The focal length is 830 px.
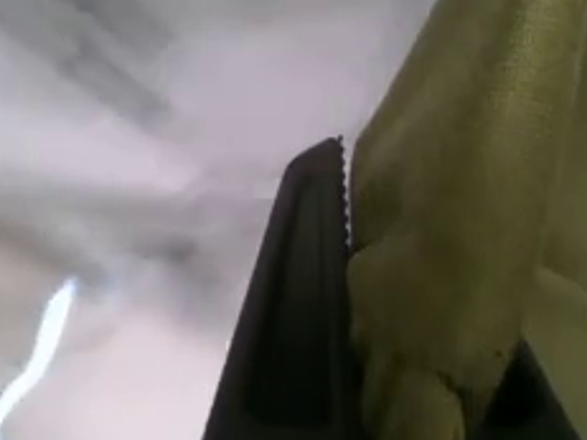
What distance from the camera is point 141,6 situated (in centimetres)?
48.6

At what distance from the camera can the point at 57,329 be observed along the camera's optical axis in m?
1.499

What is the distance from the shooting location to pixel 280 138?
63.0cm

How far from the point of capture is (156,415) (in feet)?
4.433

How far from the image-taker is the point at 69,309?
1503 millimetres

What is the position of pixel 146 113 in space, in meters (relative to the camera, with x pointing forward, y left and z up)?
(0.577, 0.102, 0.075)

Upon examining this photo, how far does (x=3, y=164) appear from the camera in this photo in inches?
23.00

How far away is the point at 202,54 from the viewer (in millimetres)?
539

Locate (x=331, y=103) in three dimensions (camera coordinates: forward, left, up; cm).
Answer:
(60.5, -2.9, 8.6)

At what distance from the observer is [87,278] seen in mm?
1506

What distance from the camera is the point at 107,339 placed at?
1.445 metres
